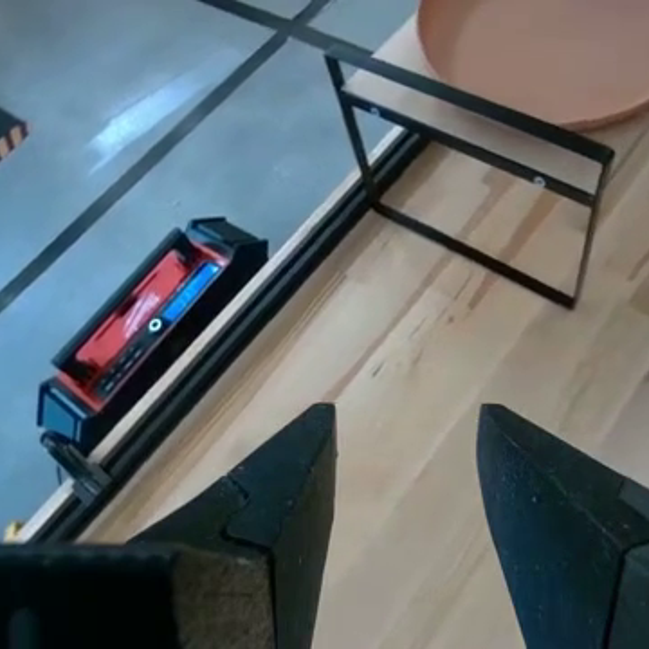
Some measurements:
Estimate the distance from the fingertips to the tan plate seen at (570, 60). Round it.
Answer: ~36 centimeters.
